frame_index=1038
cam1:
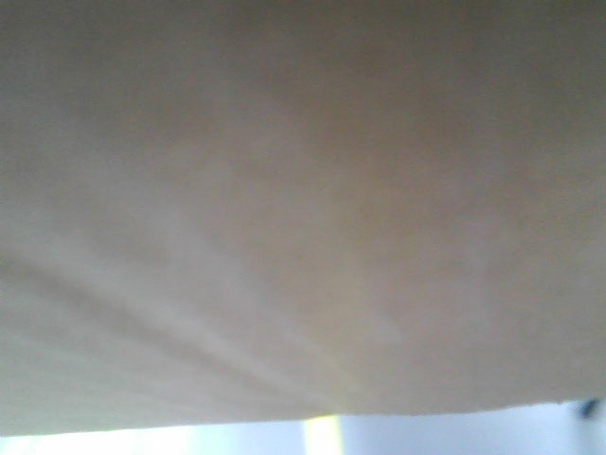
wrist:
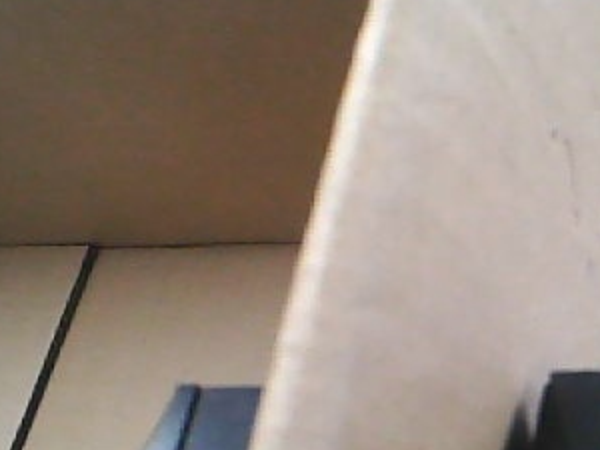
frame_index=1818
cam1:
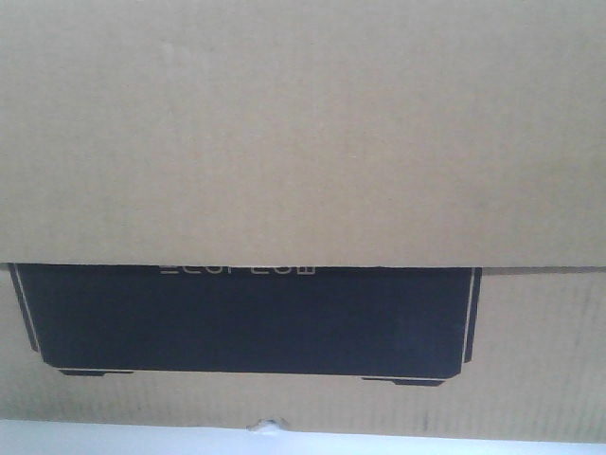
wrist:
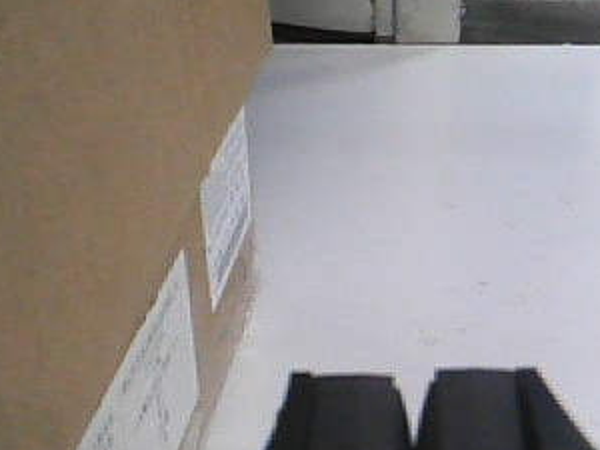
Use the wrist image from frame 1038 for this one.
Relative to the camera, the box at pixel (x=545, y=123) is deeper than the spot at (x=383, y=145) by 3.0 cm.
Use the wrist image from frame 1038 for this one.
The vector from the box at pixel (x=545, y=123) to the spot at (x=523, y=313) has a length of 2.3 cm.
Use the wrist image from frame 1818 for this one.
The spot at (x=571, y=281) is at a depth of 45.6 cm.
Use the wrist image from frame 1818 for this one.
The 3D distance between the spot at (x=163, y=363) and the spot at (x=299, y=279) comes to 17.7 cm.
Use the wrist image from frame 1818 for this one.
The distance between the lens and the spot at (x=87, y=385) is 21.9 cm.
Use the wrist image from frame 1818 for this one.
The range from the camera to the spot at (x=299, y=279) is 47.1 cm.
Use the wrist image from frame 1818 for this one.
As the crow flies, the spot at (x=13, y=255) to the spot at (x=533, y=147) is 43.5 cm.
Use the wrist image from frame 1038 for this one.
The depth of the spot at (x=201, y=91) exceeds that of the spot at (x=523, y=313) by 18.7 cm.
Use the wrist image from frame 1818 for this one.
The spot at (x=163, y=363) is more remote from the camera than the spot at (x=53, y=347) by 9.8 cm.
